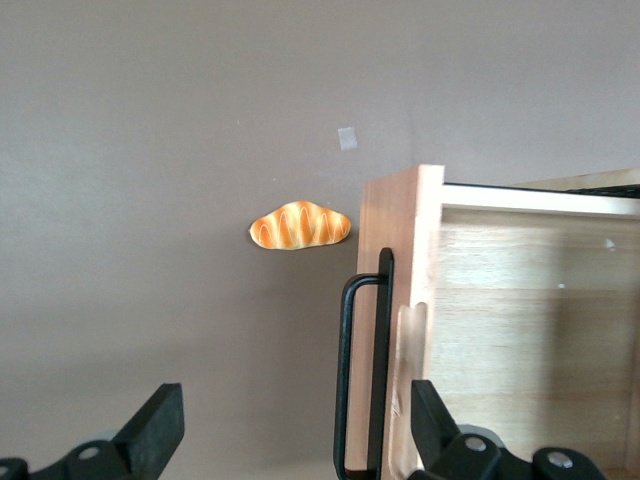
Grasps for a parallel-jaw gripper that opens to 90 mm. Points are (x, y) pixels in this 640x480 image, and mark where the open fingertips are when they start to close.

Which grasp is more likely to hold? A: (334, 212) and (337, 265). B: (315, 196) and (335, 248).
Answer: B

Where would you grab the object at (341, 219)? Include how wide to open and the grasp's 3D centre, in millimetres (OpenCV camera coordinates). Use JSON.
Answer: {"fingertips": [[296, 194], [303, 254]], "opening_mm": 83, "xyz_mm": [-32, -29, 534]}

